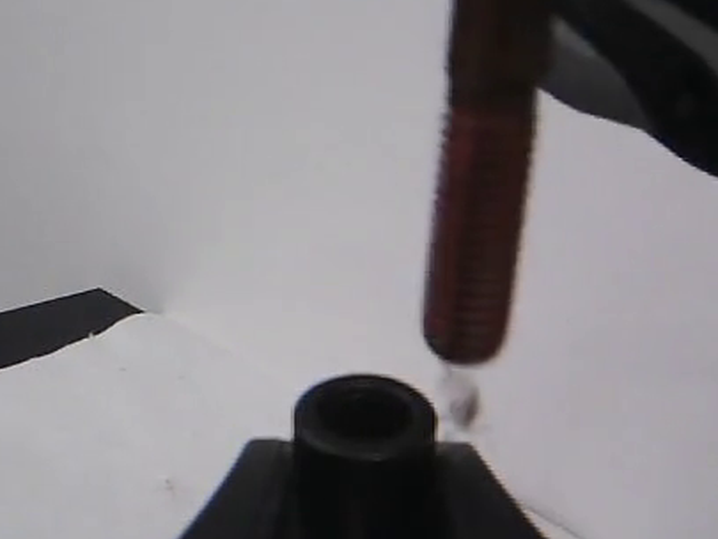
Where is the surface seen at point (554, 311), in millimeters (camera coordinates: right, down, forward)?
(156, 33, 704)

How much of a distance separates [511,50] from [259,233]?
733mm

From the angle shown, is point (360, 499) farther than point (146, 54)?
No

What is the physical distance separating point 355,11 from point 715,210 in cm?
31.4

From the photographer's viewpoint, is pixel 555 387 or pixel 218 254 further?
pixel 218 254

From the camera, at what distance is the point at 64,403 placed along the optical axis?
2.310 feet

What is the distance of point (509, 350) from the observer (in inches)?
28.77

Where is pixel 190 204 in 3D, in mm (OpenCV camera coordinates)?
(-161, -62, 832)

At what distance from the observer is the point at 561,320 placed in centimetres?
70.4

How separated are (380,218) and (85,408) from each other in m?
0.288

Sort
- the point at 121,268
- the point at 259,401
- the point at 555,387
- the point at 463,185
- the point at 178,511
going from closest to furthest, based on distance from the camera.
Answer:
the point at 463,185
the point at 178,511
the point at 555,387
the point at 259,401
the point at 121,268

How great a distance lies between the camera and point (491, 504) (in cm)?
9.8

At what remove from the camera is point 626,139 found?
642 mm

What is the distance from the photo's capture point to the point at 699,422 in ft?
2.234

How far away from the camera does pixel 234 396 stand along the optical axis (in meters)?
0.803

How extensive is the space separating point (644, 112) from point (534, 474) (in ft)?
2.169

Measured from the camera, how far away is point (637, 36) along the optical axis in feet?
0.388
